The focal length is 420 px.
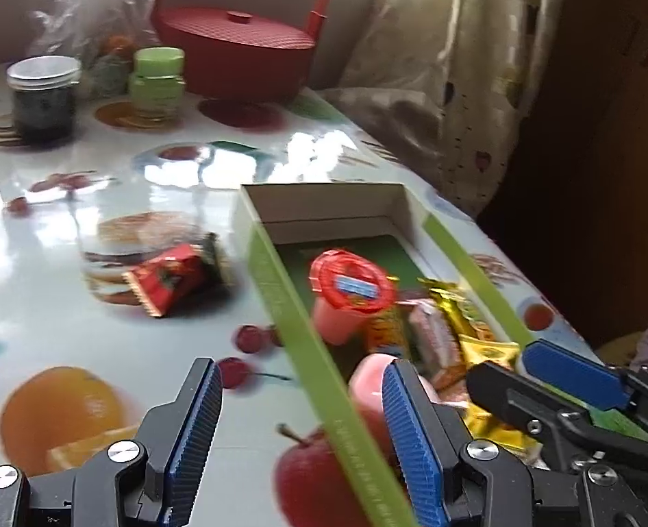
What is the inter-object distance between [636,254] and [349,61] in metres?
0.78

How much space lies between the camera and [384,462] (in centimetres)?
16.1

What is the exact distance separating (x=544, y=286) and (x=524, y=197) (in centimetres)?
23.9

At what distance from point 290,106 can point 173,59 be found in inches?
6.89

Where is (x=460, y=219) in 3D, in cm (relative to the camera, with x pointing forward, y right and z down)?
(40.5, 13.7, -4.3)

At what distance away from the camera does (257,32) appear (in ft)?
1.51

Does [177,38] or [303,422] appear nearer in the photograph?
[303,422]

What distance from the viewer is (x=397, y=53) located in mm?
761

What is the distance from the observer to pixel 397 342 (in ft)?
0.74

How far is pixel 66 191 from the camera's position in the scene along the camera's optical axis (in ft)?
0.88

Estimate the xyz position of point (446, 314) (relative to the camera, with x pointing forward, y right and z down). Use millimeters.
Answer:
(273, 83, 34)

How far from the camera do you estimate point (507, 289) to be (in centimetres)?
34.1

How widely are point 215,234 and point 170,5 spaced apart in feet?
1.49

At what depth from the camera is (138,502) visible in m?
0.06

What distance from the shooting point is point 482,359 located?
229mm

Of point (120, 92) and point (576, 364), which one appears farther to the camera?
point (120, 92)

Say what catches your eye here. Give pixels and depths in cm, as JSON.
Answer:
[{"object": "curtain", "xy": [466, 8], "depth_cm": 62.6}, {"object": "red lidded basket", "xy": [240, 42], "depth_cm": 42.0}, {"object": "box wall", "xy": [301, 344], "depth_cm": 21.3}, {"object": "dark jar", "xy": [42, 97], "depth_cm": 28.8}, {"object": "red packet", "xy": [171, 279], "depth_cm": 22.7}, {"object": "red lid", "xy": [349, 289], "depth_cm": 22.1}]

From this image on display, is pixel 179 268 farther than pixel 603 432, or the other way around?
pixel 179 268
